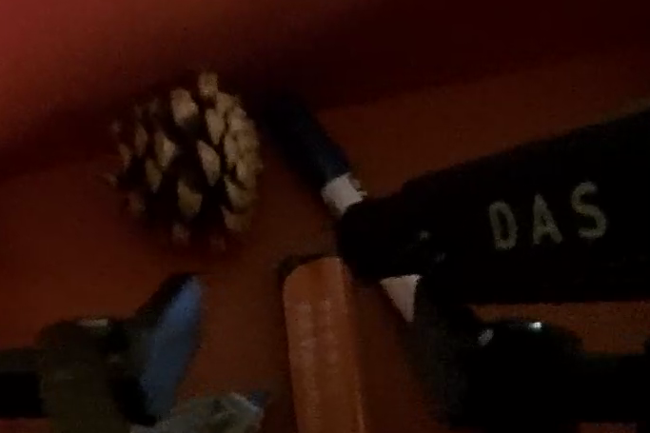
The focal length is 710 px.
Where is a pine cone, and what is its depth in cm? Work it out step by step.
Pixel: (187, 161)
Edges: (151, 95), (231, 239)
Apparent size = sqrt((231 - 151)^2 + (239 - 95)^2) = 165 px
Physical size ≈ 4.8 cm
Distance = focal length * physical size / apparent size = 710 * 4.8 / 165 = 20.7 cm
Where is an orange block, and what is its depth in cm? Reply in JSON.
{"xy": [325, 361], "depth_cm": 19.5}
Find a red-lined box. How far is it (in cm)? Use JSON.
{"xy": [68, 18], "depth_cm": 17.9}
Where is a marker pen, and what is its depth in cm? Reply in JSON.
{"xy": [330, 185], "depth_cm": 22.5}
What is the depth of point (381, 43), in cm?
22.5
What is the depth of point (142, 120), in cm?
19.9
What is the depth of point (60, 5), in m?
0.174
